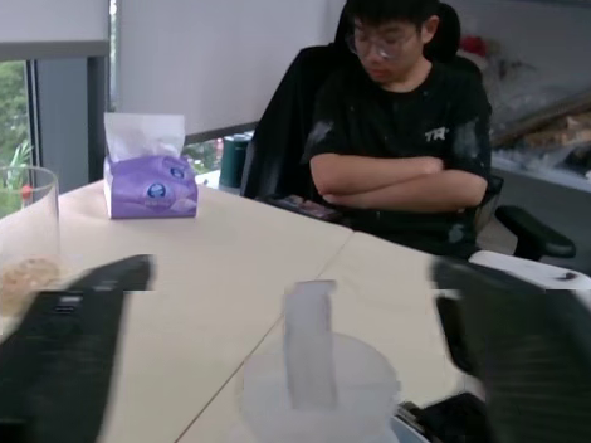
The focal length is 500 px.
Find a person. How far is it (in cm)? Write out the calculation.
Location: (395, 121)
Edges: (330, 76), (489, 123)
Size in the image = √((489 - 330)² + (123 - 76)²) = 166 px
Actual size ≈ 35.7 cm
Distance from the camera = focal length · actual size / size in the image = 500 · 35.7 / 166 = 107.5 cm
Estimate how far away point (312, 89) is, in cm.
118.2
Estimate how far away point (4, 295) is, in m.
0.430
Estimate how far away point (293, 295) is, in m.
0.130
